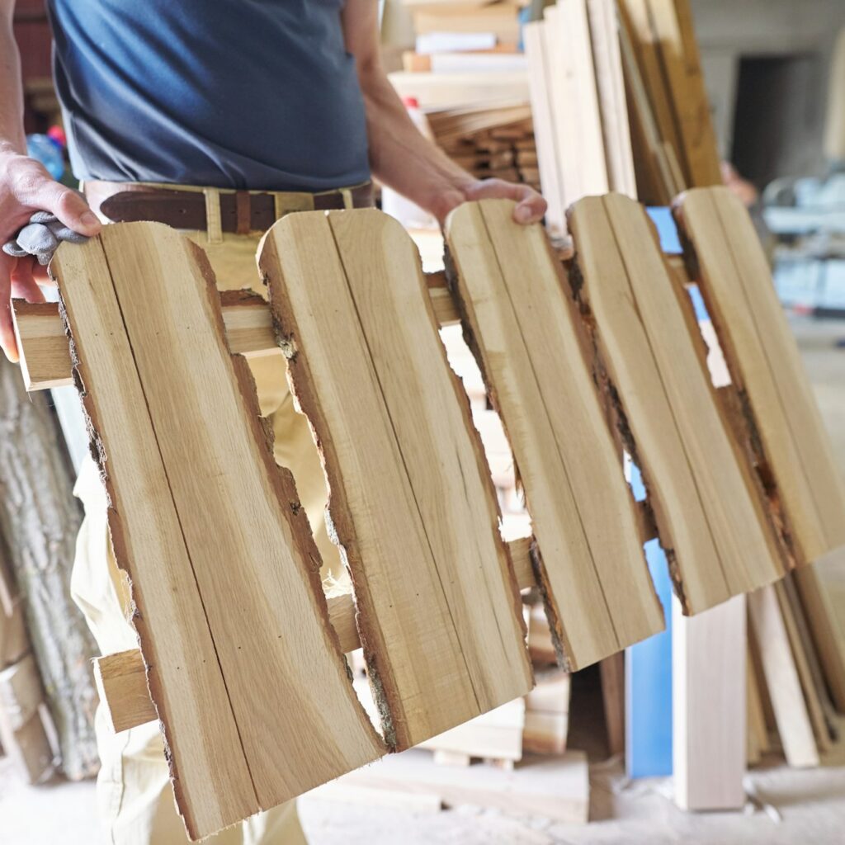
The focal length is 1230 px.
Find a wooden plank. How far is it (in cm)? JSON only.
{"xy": [206, 535], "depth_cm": 123.5}
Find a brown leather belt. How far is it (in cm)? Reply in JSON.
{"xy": [232, 204], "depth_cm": 155.2}
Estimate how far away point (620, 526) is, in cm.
145.1
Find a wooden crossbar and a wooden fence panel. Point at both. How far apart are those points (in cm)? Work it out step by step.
Wooden crossbar: at (236, 320), depth ≈ 131.0 cm
Wooden fence panel: at (398, 472), depth ≈ 132.6 cm
Offset in the image plane ≈ 23.7 cm
Depth offset = 132.6 − 131.0 = 1.6 cm
Straight-line distance = √(offset in the image plane² + depth offset²) = √(23.7² + 1.6²) = 23.8 cm
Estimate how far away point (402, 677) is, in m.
1.288
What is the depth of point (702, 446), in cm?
153.5
